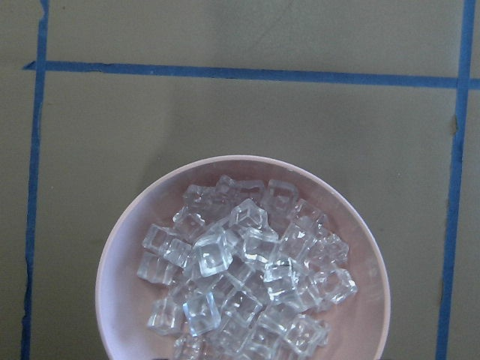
- With the camera held level facing south, which way from centre lies the ice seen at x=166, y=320, west or east?
- east
- Would the ice be cut away before the middle if you cropped the photo bit by bit from its right side?
- no
- If this photo were printed on thin paper and viewed from the printed side, on which side would the pink bowl seen at x=358, y=322 be: left or right?
- right
